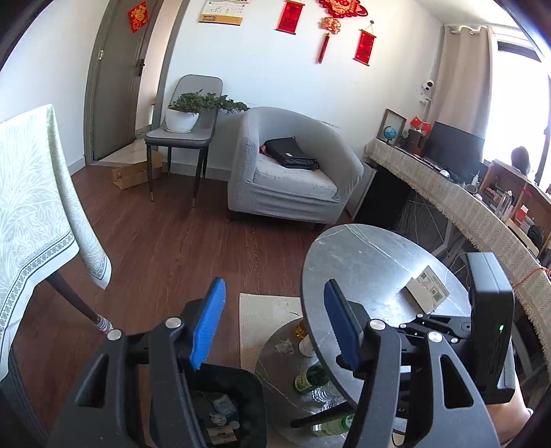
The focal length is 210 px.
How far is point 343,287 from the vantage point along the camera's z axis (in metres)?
0.29

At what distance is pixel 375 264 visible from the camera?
0.36 m

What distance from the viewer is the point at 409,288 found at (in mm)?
319

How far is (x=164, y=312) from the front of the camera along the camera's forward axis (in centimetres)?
67.5

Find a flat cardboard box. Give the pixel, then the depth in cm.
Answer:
[426, 291], 28.7 cm

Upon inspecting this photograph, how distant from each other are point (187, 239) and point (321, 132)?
3.594ft

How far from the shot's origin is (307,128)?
1.38 m

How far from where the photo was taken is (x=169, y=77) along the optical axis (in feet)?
3.73

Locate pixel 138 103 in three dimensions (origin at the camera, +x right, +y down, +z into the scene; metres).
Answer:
(-1.659, -1.535, 1.865)

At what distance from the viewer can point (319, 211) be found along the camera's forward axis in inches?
47.93

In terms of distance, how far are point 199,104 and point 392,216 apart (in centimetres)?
173.7

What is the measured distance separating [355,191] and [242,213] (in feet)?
3.22

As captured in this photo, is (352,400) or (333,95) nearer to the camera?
(352,400)

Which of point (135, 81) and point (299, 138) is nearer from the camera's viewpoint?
point (299, 138)

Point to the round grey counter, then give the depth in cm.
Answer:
(365, 265), 35.2 cm

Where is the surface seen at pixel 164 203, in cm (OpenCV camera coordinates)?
(-70.8, -15.8, 123.2)

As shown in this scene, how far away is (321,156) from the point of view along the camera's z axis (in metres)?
1.30

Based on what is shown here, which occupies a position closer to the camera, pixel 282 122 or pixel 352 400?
pixel 352 400

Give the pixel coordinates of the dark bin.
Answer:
[227,410]

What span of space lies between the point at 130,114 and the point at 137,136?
42.3 cm
